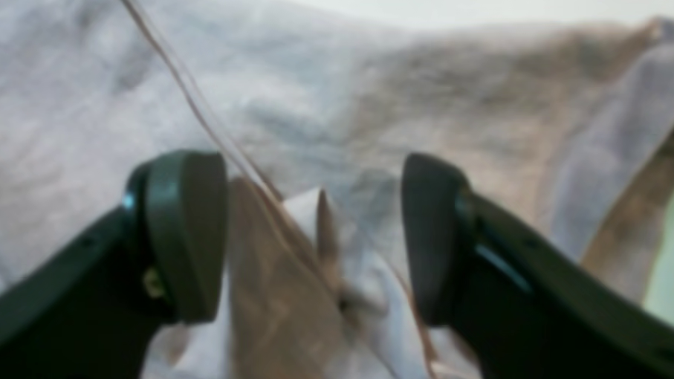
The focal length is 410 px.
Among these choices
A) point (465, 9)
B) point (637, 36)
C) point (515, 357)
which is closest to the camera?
point (515, 357)

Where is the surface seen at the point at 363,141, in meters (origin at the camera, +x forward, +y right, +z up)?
(0.106, 0.007, 0.012)

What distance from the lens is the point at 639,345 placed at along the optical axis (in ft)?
0.174

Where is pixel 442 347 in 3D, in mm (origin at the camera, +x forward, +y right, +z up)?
(105, 27, -41)

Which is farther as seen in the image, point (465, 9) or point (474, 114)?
point (465, 9)

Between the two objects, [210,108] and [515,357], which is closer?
[515,357]

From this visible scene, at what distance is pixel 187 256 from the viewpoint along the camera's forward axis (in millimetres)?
77

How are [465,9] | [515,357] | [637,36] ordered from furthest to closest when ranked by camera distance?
[465,9] → [637,36] → [515,357]

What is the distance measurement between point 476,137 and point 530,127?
0.54 inches

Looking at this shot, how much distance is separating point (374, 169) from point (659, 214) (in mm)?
91

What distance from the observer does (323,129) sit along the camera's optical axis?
0.104 metres

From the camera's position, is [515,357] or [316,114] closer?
[515,357]

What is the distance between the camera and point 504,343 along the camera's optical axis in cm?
7.2

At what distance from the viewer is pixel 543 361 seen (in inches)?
2.52

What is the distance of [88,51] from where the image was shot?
119 millimetres

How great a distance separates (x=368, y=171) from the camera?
10.7 cm

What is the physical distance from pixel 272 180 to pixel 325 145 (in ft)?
0.058

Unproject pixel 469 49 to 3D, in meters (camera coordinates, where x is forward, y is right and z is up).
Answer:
(0.103, 0.032, 0.034)

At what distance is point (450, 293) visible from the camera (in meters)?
0.083

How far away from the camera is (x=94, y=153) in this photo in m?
0.115

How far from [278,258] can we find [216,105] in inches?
1.78

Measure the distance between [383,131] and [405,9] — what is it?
56 mm
